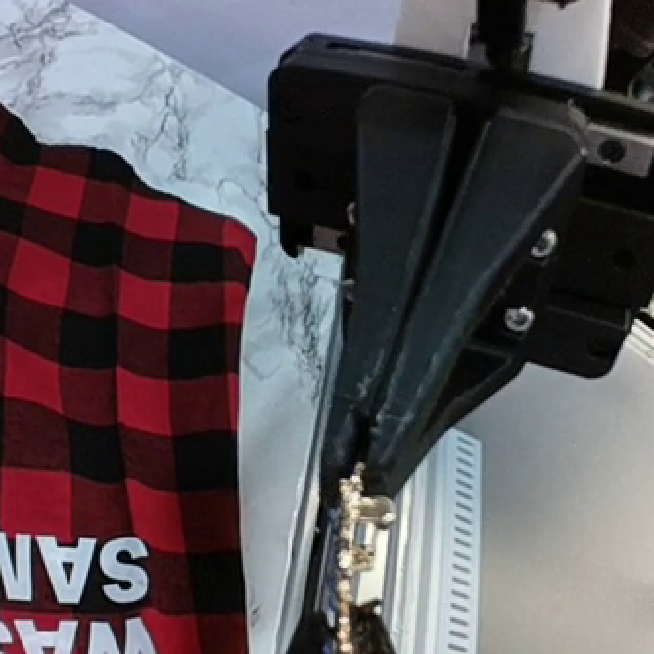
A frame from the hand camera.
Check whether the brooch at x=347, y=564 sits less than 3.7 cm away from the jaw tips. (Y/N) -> Y
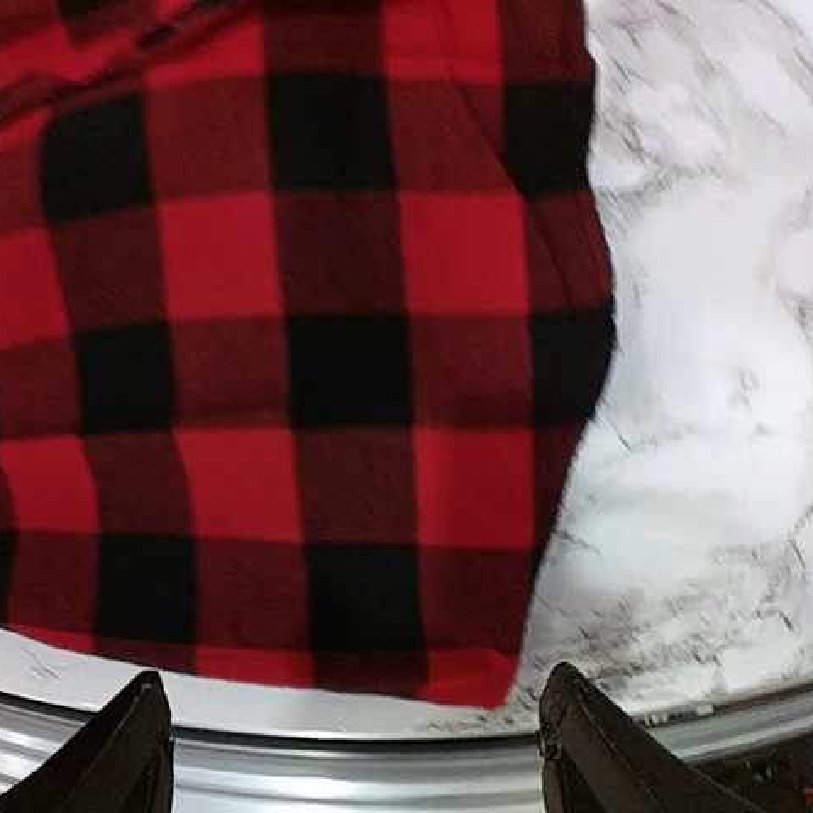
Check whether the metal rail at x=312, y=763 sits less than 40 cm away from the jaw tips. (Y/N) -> Y
